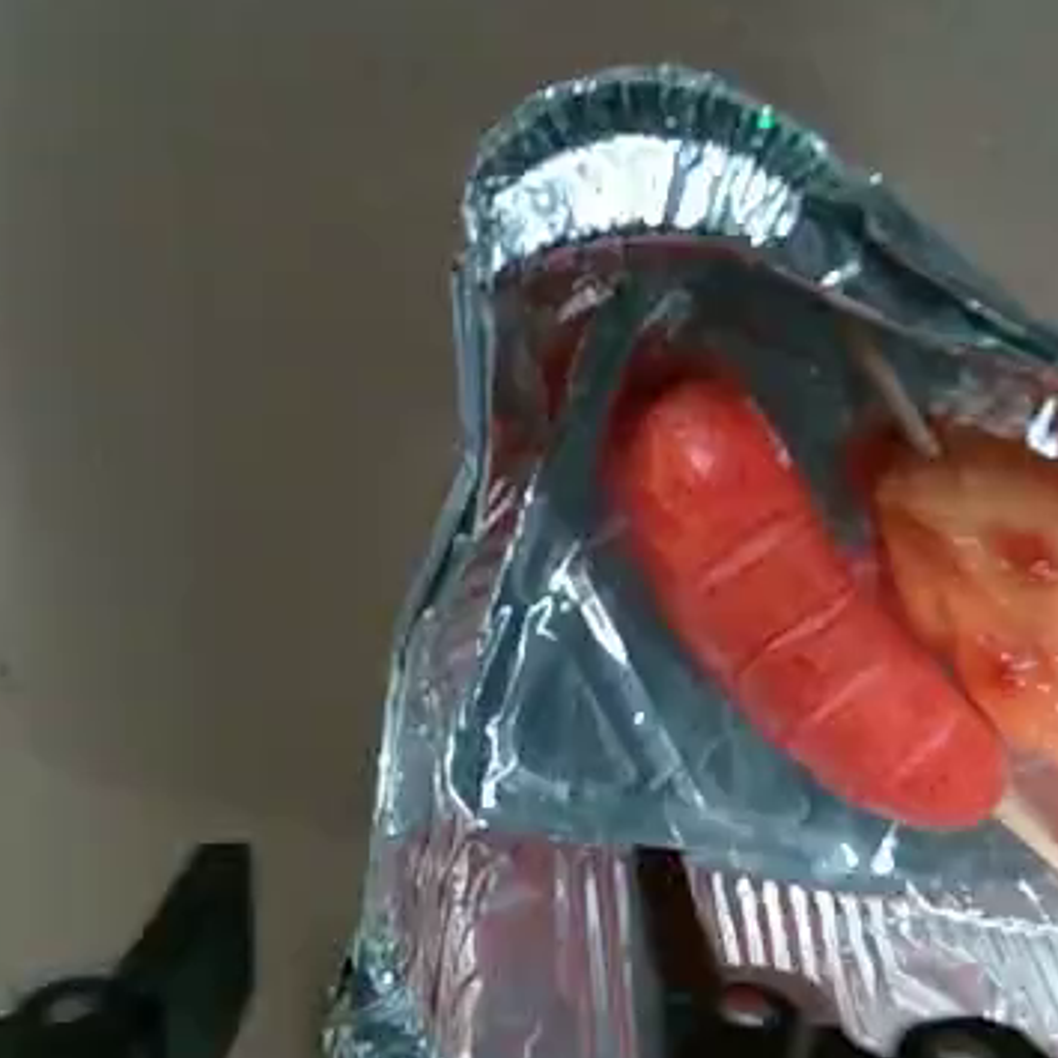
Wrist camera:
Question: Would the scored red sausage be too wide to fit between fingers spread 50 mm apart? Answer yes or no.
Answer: no

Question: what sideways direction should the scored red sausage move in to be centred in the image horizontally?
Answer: left

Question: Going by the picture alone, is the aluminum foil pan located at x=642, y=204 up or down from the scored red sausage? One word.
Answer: up

